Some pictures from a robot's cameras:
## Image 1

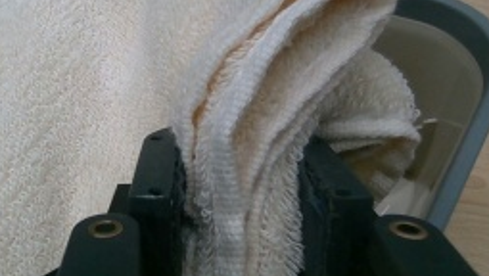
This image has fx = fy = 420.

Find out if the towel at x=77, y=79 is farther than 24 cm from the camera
no

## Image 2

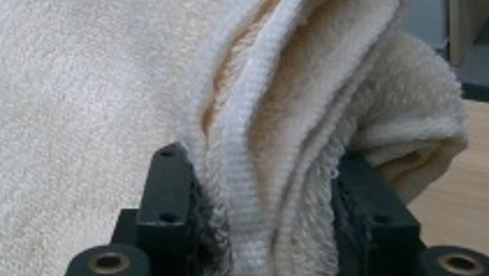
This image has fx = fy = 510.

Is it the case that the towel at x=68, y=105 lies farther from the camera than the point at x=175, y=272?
yes

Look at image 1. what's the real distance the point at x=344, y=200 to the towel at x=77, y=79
7.6 cm

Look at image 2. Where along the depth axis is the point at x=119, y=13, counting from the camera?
11.1 cm

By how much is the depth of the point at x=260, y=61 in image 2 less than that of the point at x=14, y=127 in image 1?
2.4 cm

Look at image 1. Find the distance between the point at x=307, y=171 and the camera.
8.6 cm

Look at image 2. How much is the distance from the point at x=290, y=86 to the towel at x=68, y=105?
5.1 cm

